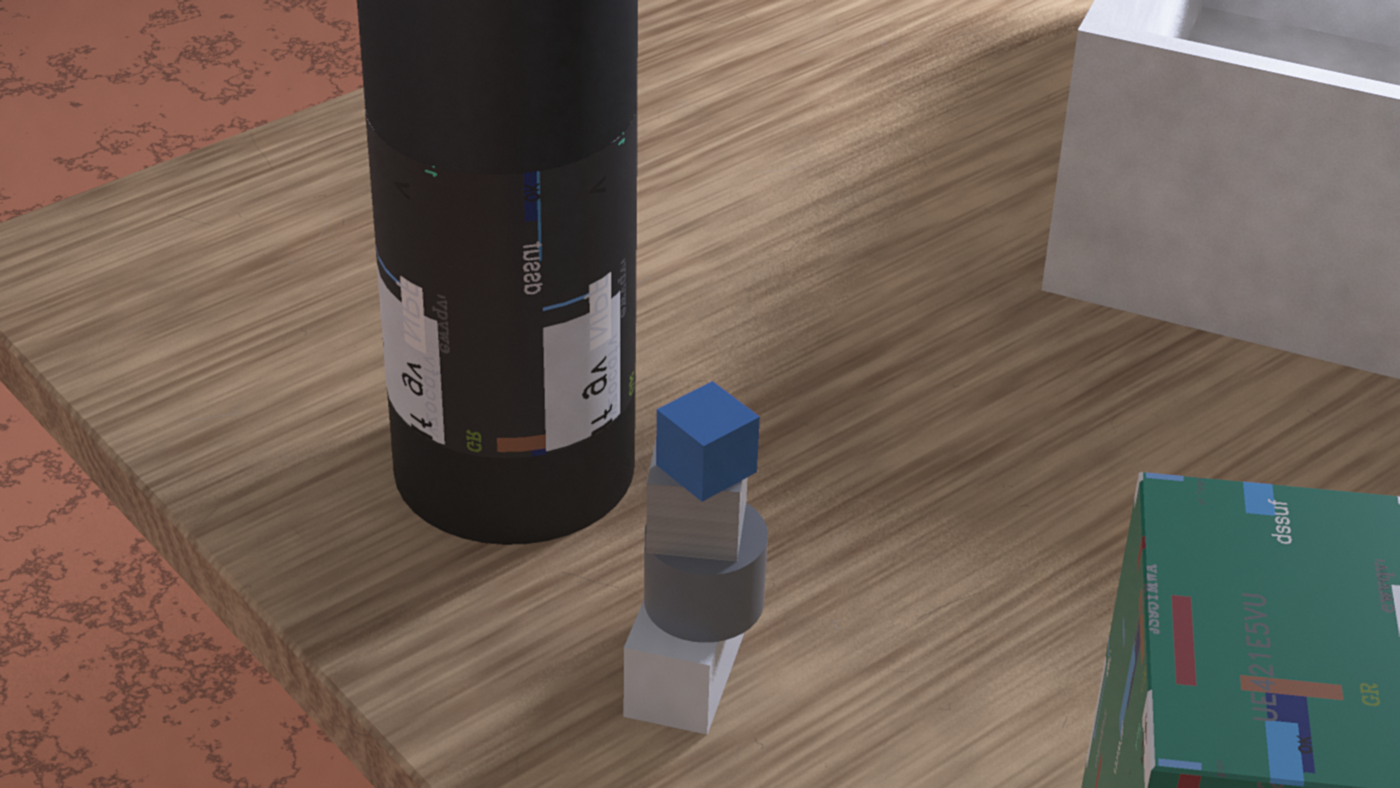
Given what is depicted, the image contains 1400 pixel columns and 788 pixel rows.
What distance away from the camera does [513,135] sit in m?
0.720

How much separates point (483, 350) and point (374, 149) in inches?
2.94

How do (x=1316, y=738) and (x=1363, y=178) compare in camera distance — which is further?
(x=1363, y=178)

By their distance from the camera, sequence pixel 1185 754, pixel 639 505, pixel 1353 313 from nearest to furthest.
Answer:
pixel 1185 754, pixel 639 505, pixel 1353 313

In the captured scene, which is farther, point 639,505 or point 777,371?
point 777,371

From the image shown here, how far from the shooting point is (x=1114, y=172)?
35.65 inches

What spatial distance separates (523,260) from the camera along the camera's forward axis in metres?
0.750

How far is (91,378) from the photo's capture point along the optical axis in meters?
0.893

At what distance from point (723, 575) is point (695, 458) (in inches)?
1.79

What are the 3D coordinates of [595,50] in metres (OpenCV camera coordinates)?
(-0.032, -0.105, 0.716)

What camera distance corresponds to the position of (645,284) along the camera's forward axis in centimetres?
94.8

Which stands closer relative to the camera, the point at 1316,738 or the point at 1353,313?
the point at 1316,738

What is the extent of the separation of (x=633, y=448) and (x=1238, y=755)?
36.7cm

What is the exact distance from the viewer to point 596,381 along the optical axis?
796 mm

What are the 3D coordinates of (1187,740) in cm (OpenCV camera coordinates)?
(10.7, 7.6, 51.8)

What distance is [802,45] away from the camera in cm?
109.8

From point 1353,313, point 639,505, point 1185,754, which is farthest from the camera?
point 1353,313

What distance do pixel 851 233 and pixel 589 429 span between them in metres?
0.215

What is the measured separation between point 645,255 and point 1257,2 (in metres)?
0.350

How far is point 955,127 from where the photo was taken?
3.429ft

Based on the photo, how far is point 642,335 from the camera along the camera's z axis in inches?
36.27

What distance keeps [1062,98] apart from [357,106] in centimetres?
31.7

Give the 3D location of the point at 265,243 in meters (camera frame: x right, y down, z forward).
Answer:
(-0.178, -0.062, 0.964)
